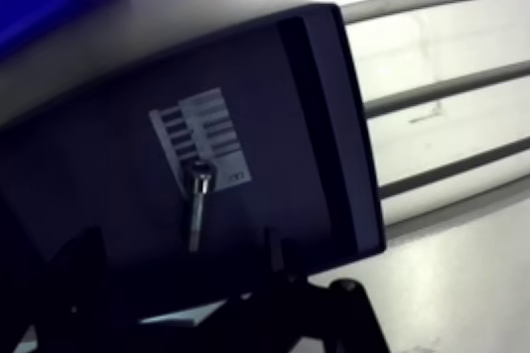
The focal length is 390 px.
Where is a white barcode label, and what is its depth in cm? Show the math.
Location: (192, 124)
Edge pixels: (167, 158), (235, 132)
Size in the image = sqrt((235 - 167)^2 + (158 - 132)^2) = 73 px
Physical size ≈ 3.6 cm
Distance = focal length * physical size / size in the image = 390 * 3.6 / 73 = 19.2 cm
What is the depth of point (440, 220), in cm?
21.6
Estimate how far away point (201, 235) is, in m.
0.20
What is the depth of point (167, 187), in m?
0.19
